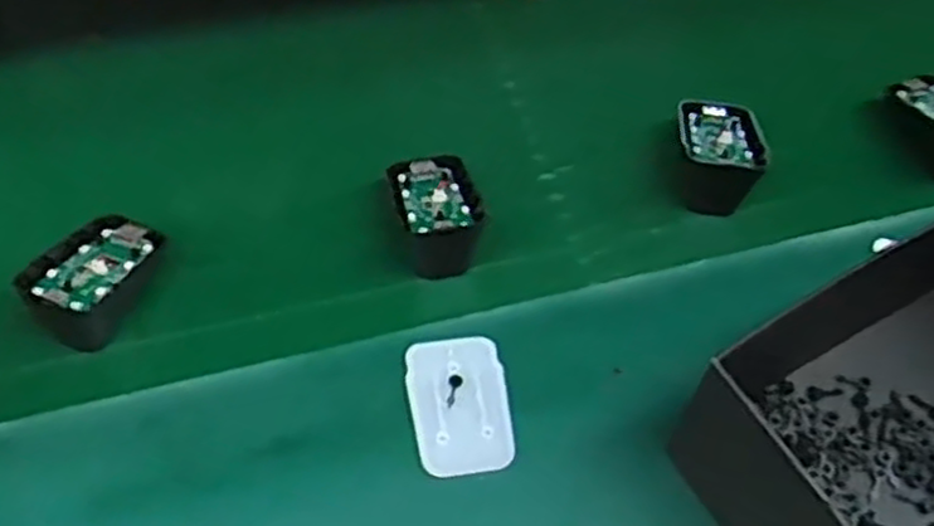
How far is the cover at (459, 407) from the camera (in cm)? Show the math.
Edges: (449, 338), (469, 474)
Real size ≈ 6.4 cm
Apparent size = √((469 - 449)² + (474 - 338)²) = 137 px
Focal length ≈ 920 px
Depth = focal length · real size / apparent size = 920 · 6.4 / 137 = 43.0 cm
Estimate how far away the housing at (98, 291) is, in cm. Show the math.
Edges: (136, 221), (60, 341)
Real size ≈ 7.1 cm
Apparent size = √((136 - 60)² + (341 - 221)²) = 142 px
Depth = focal length · real size / apparent size = 920 · 7.1 / 142 = 46.0 cm
